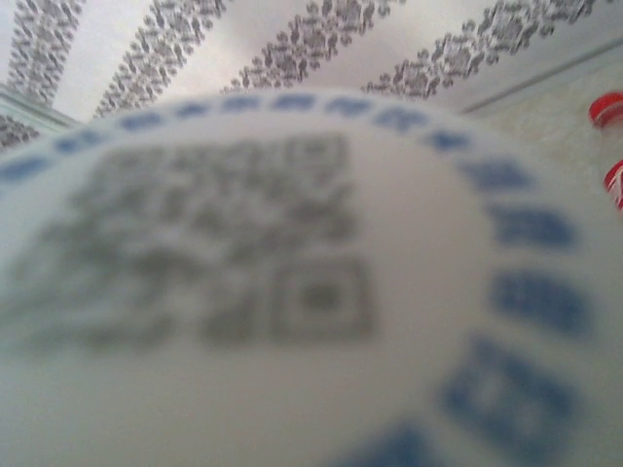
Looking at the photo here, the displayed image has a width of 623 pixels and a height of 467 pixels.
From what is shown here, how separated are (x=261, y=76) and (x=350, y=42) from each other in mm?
145

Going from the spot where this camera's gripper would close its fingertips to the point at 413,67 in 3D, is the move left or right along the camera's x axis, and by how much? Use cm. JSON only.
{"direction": "right", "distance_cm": 13.0}

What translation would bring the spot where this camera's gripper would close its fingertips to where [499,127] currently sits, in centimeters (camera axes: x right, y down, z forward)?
(22.9, -16.9, 37.0)

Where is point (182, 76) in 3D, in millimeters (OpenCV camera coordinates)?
(-198, -247, 583)

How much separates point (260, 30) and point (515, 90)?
33.0 centimetres

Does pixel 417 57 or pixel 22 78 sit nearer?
pixel 417 57

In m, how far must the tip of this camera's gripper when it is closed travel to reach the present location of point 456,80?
0.50

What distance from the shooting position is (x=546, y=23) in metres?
0.41

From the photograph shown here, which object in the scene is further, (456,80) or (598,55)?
(456,80)

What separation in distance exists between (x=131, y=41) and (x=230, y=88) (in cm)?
14.7

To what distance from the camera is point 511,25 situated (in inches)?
16.42

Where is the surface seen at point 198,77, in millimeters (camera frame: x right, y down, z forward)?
(-173, -244, 580)

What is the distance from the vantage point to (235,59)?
0.54 m

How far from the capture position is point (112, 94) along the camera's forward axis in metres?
0.65

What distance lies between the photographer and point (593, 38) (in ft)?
1.35

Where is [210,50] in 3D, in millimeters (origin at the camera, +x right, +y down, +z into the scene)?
(-140, -260, 526)

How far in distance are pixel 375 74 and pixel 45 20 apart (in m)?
0.47

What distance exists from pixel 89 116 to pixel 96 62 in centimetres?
16.7

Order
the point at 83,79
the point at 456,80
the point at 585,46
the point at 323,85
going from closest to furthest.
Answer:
the point at 585,46
the point at 456,80
the point at 323,85
the point at 83,79

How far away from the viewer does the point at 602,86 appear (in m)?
0.39

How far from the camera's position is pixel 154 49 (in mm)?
543

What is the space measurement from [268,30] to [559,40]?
0.34 meters

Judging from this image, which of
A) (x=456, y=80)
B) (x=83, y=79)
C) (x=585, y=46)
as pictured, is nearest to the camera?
(x=585, y=46)

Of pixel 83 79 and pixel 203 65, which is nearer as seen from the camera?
pixel 203 65

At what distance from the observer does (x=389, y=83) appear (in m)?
0.52

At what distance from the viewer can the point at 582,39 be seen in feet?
1.36
